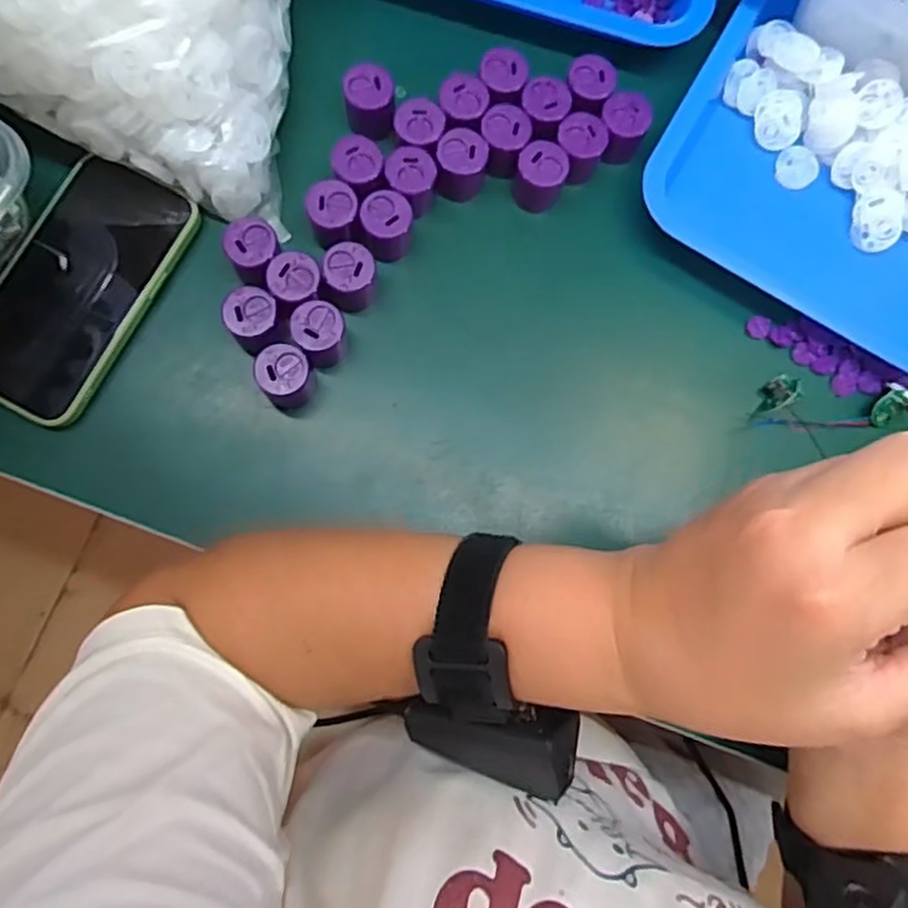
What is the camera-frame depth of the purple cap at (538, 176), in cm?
39.7
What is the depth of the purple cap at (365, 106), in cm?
38.8
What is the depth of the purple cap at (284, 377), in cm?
36.9
